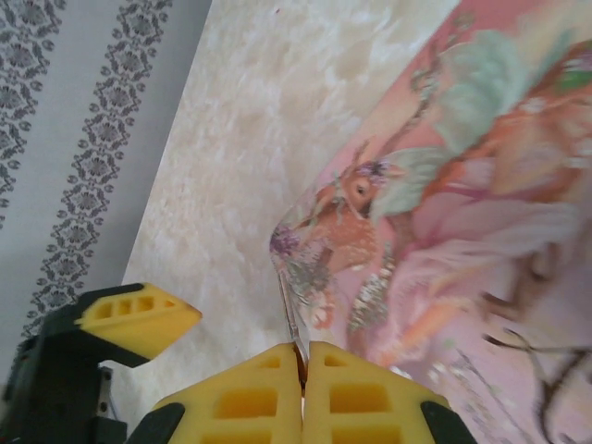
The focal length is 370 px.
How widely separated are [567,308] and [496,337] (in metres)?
0.02

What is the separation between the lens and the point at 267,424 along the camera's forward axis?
5.9 centimetres

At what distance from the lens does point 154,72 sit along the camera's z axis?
0.61 meters

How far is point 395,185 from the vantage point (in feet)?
0.52

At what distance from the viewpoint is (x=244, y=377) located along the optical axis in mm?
73

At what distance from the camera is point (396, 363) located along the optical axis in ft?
0.47

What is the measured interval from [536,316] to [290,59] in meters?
0.34

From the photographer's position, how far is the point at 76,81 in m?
0.55

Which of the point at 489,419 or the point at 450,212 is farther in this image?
the point at 450,212

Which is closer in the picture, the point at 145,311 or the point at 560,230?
the point at 560,230

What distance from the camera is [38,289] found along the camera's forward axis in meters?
0.59

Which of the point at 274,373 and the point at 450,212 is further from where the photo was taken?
the point at 450,212

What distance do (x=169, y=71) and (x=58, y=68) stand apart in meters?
0.16

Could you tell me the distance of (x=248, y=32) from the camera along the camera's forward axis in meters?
0.46

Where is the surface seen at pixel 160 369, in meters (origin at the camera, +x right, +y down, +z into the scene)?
(-0.169, 0.179, 0.450)

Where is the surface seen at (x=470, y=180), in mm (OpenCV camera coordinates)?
(65, -17, 136)

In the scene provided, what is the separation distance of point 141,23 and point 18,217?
359mm
